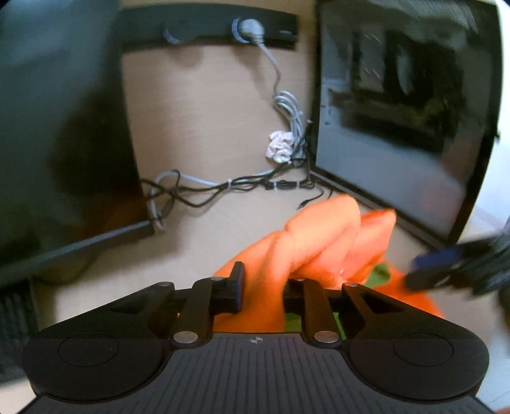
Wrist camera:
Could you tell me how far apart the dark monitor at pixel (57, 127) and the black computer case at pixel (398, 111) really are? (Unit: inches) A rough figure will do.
18
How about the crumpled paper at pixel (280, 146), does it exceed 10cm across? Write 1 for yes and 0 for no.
0
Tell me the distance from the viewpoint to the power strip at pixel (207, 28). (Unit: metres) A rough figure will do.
0.32
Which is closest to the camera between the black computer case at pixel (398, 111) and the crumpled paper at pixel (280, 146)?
black computer case
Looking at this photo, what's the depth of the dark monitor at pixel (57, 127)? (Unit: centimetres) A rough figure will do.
14
